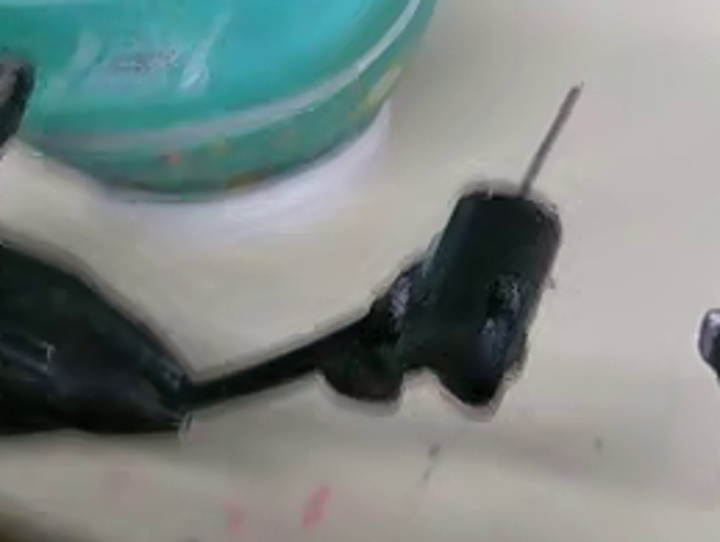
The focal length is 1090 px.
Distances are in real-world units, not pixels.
The distance of the point at (137, 407) from the point at (201, 132) is about 4.5 inches.
The distance from the camera to the point at (340, 501) is 10.2 inches.
Of the point at (137, 407) and the point at (201, 132), nearest the camera position is the point at (137, 407).
When the point at (307, 168) and the point at (309, 365) are compared by distance to the camera, the closer is the point at (309, 365).
